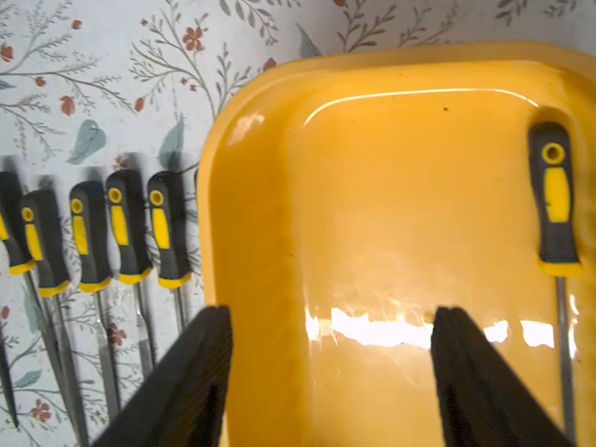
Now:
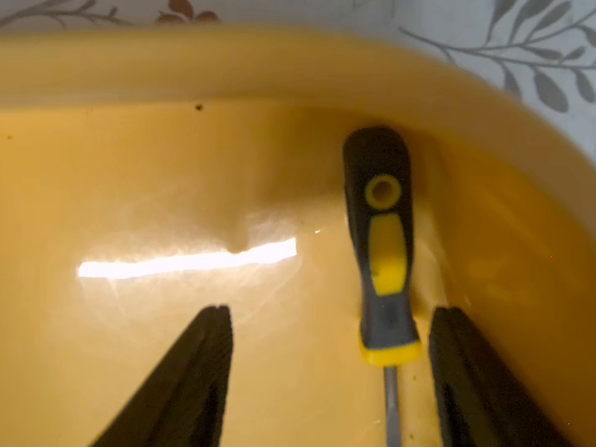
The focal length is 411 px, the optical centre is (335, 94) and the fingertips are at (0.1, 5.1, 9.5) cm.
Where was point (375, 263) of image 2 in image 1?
[549, 199]
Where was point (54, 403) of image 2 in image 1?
[345, 276]
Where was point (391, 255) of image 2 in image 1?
[559, 195]
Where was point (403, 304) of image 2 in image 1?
[568, 234]
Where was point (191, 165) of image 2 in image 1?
[441, 143]
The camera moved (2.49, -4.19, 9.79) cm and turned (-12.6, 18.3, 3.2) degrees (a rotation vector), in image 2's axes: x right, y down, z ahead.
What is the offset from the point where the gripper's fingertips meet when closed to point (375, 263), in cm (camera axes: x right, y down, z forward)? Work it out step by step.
Match in image 1: (549, 199)
Lens distortion: small
Without the rotation = (549, 199) rotated by (12.6, -18.3, -3.2) degrees = (400, 93)
Parallax in y = 93 − 263 = -170 px
Pixels from centre = 93 − 94 = -1 px
Depth = (focal length × move down − pixels from centre × move ahead) ÷ parallax = (411 × (-4.19) − (-1) × 9.79) ÷ (-170) = (-1722.09 − (-9.79)) ÷ (-170) = -1712.3 ÷ (-170) = 10.1 cm
Right of the camera ≈ 1.0 cm
Down from the camera ≈ 3.9 cm
Offset = (right, down, depth) − fingertips = (1.0, 3.9, 10.1) − (0.1, 5.1, 9.5) = (0.9, -1.2, 0.6) cm
Between the fingers? maybe
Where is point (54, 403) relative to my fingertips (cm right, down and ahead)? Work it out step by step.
Match in image 1: (345, 276)
Lens distortion: small
Without the rotation = (345, 276) rotated by (12.6, -18.3, -3.2) degrees = (221, 183)
Parallax in y = 183 − 403 = -220 px
Pixels from centre = 183 − 94 = 89 px
Depth = (focal length × move down − pixels from centre × move ahead) ÷ parallax = (411 × (-4.19) − 89 × 9.79) ÷ (-220) = (-1722.09 − 871.31) ÷ (-220) = -2593.4 ÷ (-220) = 11.8 cm
Right of the camera ≈ -8.1 cm
Down from the camera ≈ 8.3 cm
Offset = (right, down, depth) − fingertips = (-8.1, 8.3, 11.8) − (0.1, 5.1, 9.5) = (-8.2, 3.2, 2.3) cm
Between the fingers? no
